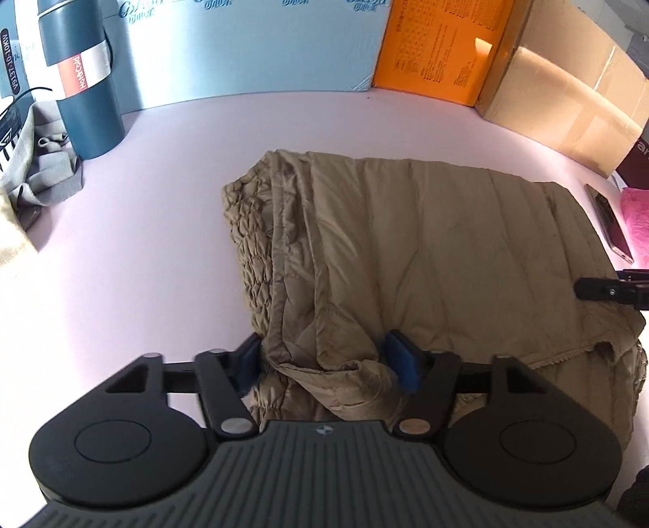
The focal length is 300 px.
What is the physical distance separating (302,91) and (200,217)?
0.835 feet

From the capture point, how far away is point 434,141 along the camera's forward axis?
337 mm

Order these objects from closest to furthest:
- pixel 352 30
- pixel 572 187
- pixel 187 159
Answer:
pixel 187 159
pixel 352 30
pixel 572 187

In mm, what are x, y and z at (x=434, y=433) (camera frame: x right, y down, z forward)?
(24, 37, 57)

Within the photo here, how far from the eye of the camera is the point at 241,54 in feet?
0.949

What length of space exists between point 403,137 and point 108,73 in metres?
0.335

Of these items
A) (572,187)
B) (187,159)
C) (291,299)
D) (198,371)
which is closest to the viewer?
(198,371)

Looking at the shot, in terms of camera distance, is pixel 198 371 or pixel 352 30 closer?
pixel 198 371

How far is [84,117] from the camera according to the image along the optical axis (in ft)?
0.658

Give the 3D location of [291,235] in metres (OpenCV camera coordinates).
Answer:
(-0.018, -0.016, 0.158)

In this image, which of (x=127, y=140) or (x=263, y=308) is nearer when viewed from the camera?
(x=263, y=308)

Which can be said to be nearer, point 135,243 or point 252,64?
point 135,243

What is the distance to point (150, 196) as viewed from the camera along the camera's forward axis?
22.2cm

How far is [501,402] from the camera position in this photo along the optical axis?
6.2 cm

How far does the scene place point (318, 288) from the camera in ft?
0.467

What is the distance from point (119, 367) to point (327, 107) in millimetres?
350

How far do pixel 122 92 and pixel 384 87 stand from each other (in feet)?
1.231

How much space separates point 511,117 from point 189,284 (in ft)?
1.749

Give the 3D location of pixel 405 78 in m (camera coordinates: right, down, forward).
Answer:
(0.123, -0.291, 0.395)

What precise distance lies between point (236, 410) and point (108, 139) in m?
0.321

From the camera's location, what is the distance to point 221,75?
0.305 m

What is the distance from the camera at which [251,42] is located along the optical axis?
280 millimetres

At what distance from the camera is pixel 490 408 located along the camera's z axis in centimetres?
6.0
